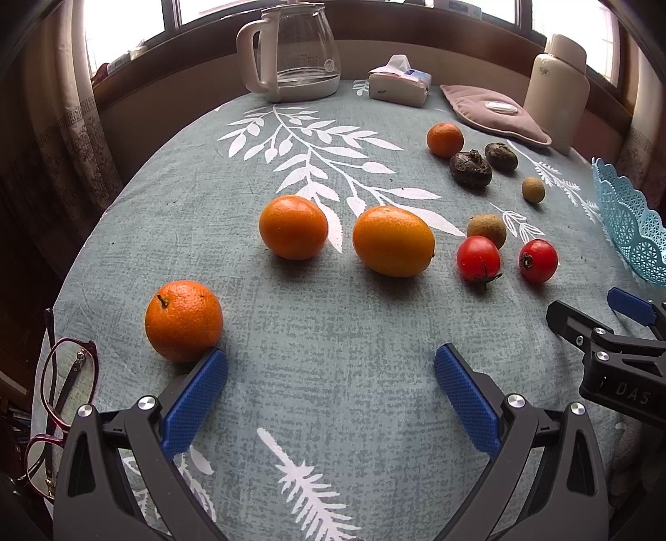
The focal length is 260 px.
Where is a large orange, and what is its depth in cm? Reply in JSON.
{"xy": [292, 224], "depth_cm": 12.8}
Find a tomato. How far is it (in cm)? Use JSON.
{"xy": [537, 260], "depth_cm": 12.2}
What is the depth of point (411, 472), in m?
0.078
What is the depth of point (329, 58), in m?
0.331
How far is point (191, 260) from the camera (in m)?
0.148
